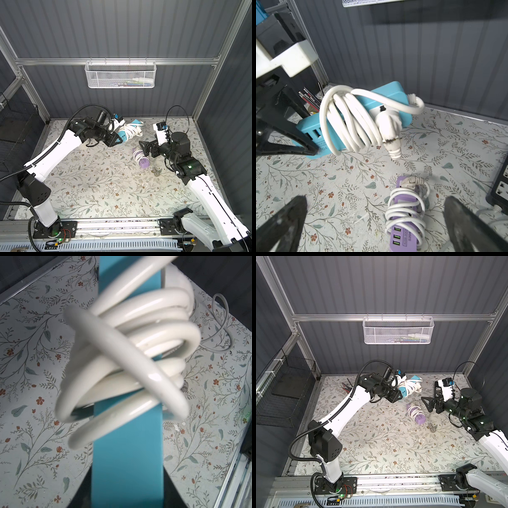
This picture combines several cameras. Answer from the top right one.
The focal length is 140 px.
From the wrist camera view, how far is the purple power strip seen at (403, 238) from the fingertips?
9.1 in
